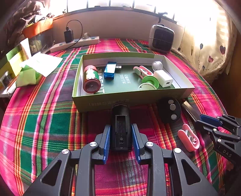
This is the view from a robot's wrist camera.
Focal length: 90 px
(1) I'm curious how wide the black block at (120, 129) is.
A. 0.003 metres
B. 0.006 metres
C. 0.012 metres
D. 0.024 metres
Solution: D. 0.024 metres
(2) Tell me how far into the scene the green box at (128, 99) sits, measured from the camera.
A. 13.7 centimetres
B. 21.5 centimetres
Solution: A. 13.7 centimetres
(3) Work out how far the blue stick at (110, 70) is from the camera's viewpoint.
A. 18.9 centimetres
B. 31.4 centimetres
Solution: A. 18.9 centimetres
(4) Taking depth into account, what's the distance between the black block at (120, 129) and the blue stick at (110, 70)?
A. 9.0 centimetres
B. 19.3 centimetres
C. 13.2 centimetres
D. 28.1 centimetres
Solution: C. 13.2 centimetres
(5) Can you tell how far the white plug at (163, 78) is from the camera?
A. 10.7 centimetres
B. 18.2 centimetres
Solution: B. 18.2 centimetres
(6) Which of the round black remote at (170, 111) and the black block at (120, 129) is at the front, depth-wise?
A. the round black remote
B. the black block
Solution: B. the black block
